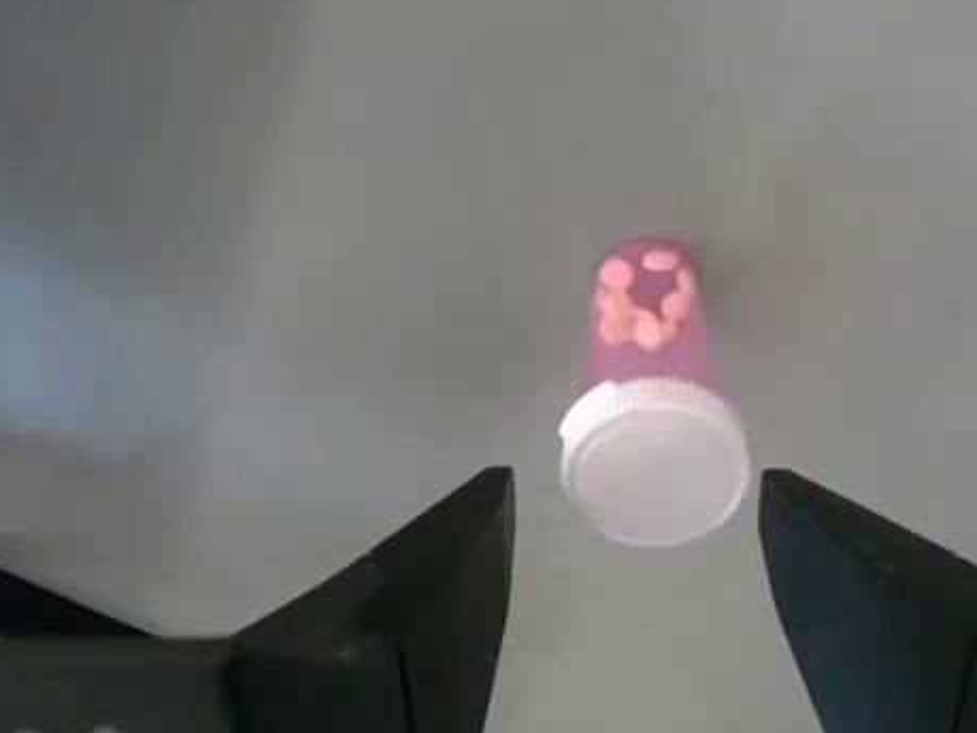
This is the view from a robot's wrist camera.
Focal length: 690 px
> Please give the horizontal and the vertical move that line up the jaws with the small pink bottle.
Right 0.0 inches; up 0.6 inches
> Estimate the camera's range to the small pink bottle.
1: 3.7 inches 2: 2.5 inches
1
